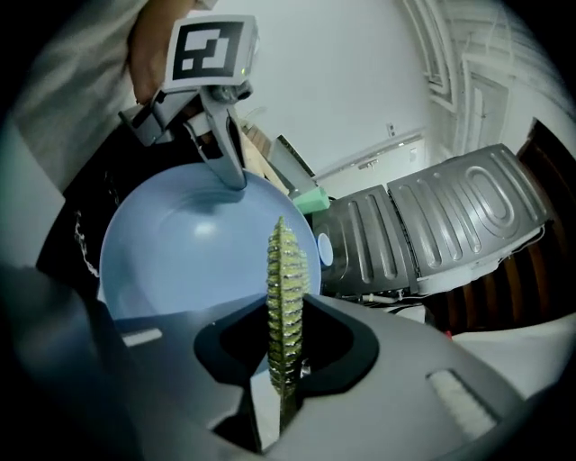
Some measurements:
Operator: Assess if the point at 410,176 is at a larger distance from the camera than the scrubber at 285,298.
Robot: Yes.
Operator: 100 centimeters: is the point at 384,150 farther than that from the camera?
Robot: Yes.
